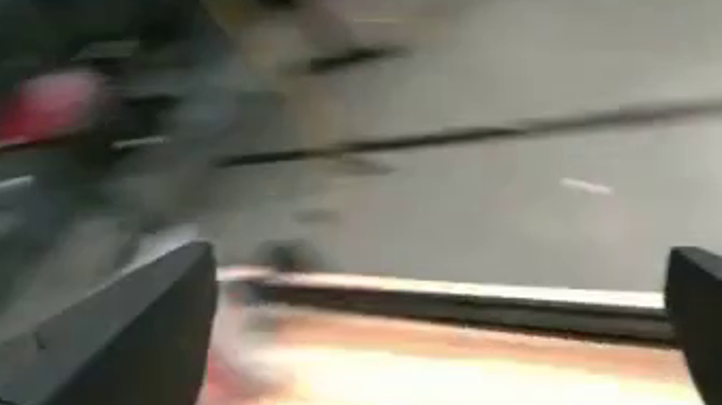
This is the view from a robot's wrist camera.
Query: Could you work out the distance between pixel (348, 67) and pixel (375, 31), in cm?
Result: 32 cm
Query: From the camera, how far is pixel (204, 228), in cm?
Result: 309 cm
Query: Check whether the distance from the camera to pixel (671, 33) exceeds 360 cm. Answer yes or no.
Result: No
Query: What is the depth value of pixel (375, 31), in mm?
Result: 3692 mm
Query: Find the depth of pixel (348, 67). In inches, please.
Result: 139 in
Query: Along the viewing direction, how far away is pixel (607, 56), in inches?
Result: 91 in
